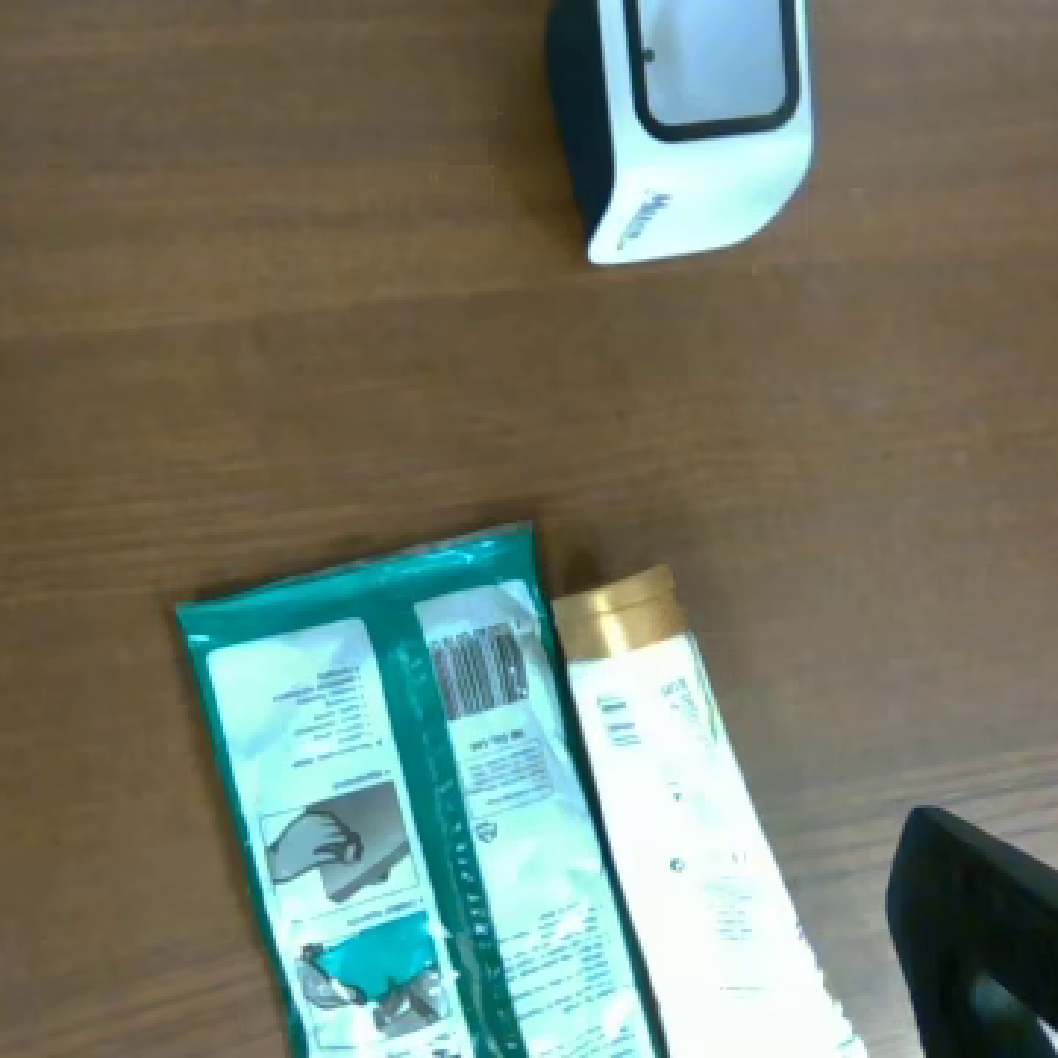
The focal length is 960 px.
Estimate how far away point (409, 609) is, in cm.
37.1
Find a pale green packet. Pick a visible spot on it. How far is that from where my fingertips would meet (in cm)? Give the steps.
Where the fingertips would meet: at (418, 868), depth ≈ 9.5 cm
Pale green packet: at (380, 692), depth ≈ 36.1 cm
Forward = object depth − fingertip depth = 36.1 − 9.5 = 26.6 cm
Right of the fingertips ≈ -1.7 cm
Down from the fingertips ≈ 2.7 cm
Straight-line distance = √(forward² + right² + down²) = √(26.6² + (-1.7)² + 2.7²) = 26.8 cm
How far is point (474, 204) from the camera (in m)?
0.417
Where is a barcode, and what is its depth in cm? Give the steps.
Pixel: (477, 659)
Edges: (440, 680), (522, 660)
Apparent size = √((522 − 440)² + (680 − 660)²) = 84 px
Physical size ≈ 3.4 cm
Depth = focal length × physical size ÷ apparent size = 960 × 3.4 ÷ 84 = 38.9 cm
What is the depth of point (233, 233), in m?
0.392
